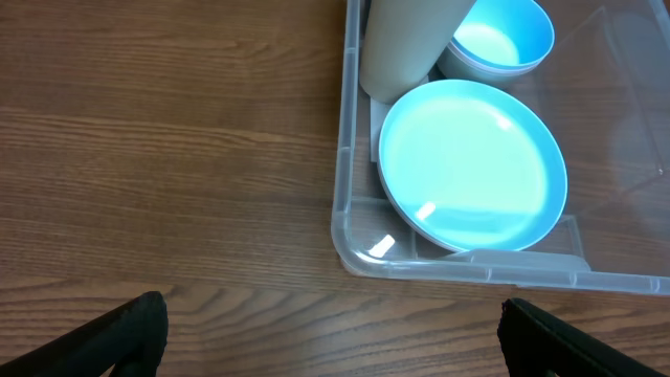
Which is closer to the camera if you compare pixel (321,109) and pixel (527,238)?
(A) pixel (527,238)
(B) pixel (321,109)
A
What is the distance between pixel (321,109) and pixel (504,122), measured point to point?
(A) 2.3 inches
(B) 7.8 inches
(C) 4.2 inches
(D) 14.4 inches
B
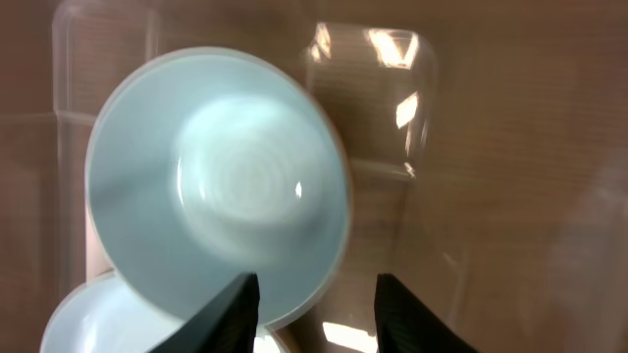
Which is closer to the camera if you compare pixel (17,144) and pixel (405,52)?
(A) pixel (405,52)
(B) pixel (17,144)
A
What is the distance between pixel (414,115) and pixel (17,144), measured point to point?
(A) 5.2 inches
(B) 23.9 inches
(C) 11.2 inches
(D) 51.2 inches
C
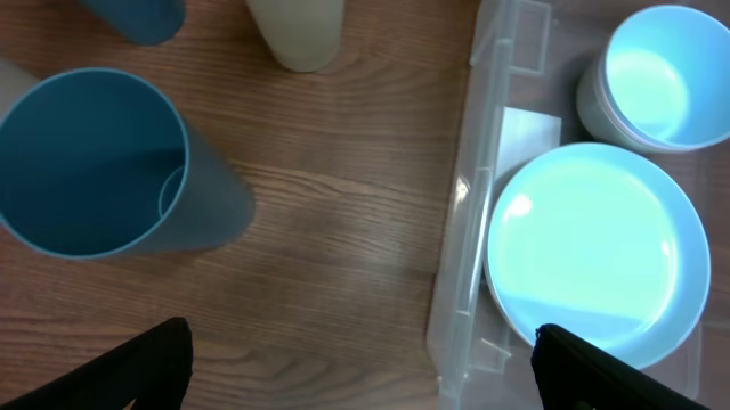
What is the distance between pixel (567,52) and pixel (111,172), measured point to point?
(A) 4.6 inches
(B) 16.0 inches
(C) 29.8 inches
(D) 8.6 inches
B
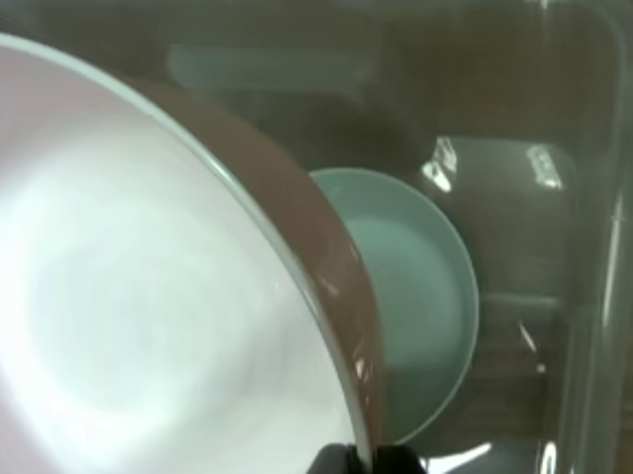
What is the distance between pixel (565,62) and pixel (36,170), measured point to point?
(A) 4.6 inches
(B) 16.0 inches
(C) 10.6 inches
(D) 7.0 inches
D
